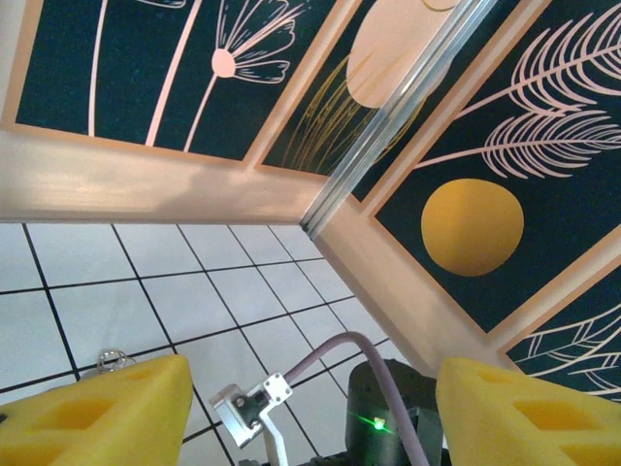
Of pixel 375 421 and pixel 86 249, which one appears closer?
pixel 375 421

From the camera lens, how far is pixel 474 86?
68.0cm

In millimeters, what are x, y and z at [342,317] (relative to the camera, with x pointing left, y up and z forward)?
(-57, -142, 660)

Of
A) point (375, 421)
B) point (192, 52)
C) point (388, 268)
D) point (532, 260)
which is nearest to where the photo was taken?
point (375, 421)

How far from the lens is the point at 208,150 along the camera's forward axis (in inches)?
22.35

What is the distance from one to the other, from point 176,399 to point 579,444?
0.250 feet

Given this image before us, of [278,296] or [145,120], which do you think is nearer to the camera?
[145,120]

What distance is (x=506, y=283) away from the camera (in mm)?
656

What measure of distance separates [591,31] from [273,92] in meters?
0.490

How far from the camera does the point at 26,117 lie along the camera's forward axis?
38.7 centimetres

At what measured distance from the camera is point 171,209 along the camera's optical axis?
60.3cm

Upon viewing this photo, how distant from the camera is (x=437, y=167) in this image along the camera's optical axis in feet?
2.381

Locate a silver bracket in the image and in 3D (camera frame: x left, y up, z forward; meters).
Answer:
(247, 408), at (0.044, -0.126, 0.279)

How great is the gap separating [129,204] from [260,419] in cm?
38.9

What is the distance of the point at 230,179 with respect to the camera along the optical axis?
641 mm

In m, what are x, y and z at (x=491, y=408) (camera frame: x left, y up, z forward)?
(-0.033, -0.031, 0.068)

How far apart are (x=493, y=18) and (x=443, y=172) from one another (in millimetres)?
272

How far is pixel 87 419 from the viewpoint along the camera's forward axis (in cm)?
7.2
